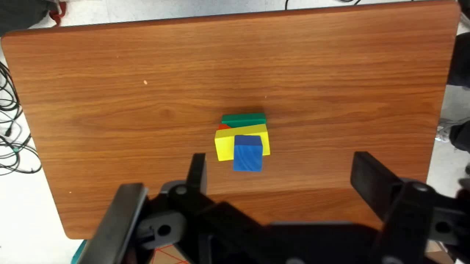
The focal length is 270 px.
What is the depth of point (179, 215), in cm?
10.8
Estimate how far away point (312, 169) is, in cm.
40.6
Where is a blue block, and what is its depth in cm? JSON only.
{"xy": [248, 145], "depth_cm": 26.5}
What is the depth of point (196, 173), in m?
0.130
